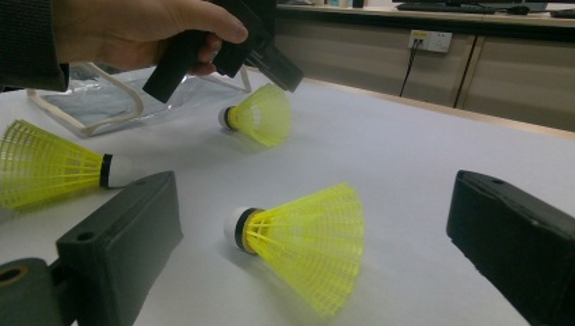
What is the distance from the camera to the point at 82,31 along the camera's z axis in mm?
211

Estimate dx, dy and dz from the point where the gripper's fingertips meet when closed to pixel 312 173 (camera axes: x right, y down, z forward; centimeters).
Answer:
(1.4, 0.3, 15.5)

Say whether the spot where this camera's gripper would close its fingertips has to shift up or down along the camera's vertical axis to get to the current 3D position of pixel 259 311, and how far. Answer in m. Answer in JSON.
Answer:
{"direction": "down", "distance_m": 0.070}

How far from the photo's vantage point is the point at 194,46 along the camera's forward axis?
26.8 centimetres

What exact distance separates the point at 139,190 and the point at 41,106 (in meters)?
0.43

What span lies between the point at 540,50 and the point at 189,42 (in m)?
1.42

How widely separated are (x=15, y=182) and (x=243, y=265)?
0.16 metres

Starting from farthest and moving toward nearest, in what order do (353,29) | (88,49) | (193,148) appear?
1. (353,29)
2. (193,148)
3. (88,49)

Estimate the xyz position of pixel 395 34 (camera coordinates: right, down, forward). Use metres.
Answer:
(0.526, -0.621, 1.427)

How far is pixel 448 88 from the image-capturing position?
1385 mm

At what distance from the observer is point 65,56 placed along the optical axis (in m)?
0.22

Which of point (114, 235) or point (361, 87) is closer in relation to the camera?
point (114, 235)

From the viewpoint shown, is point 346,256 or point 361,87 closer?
point 346,256

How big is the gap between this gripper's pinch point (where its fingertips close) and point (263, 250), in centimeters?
6.4

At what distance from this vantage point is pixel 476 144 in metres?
0.32

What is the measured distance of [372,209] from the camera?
0.22 meters

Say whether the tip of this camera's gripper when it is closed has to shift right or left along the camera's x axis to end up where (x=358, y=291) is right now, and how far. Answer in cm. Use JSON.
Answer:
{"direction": "right", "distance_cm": 3.1}

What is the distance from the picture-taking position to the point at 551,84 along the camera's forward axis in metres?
1.16

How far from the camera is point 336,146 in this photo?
314 mm

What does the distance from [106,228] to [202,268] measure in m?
0.13

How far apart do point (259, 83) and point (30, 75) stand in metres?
0.35

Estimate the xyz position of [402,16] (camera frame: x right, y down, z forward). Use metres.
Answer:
(0.540, -0.682, 1.375)

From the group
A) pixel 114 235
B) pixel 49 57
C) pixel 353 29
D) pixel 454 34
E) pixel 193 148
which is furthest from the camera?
pixel 353 29

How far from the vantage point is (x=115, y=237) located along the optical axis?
0.181ft

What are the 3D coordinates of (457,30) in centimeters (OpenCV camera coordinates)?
(74.1, -57.3, 127.1)

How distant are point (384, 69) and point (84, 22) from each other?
1520mm
